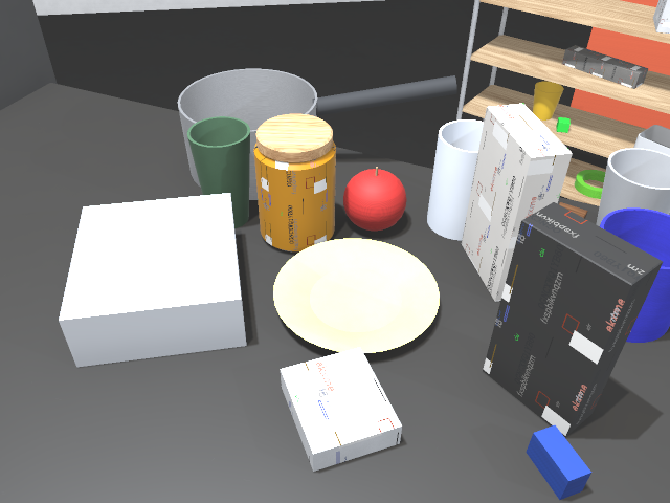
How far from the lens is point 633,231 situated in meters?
0.608

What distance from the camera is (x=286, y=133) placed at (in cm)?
62.0

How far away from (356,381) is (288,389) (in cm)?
5.6

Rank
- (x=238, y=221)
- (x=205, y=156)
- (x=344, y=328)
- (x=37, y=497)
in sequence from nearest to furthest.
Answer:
(x=37, y=497) → (x=344, y=328) → (x=205, y=156) → (x=238, y=221)

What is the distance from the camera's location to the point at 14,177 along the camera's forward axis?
0.785 metres

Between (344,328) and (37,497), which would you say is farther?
(344,328)

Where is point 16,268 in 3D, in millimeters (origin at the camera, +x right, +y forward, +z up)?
(-340, 652, -18)

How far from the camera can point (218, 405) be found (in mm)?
524

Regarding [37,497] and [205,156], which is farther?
[205,156]

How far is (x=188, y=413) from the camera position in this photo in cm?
51.7

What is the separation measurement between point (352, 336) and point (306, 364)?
64 mm

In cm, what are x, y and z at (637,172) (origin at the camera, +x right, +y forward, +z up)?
(33.0, 68.5, 8.6)

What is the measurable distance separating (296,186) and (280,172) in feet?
0.072

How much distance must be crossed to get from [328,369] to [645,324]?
0.293 m

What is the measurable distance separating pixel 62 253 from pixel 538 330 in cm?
49.8

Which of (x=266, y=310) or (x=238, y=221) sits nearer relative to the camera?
(x=266, y=310)

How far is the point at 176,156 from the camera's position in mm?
829

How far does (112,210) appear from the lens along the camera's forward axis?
63.0 cm

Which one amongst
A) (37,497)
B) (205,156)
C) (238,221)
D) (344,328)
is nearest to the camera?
(37,497)

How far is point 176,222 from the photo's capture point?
616mm

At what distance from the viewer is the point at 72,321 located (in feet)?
1.691

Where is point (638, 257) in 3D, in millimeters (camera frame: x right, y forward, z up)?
(201, 417, -4)

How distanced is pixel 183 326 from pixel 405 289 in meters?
0.222
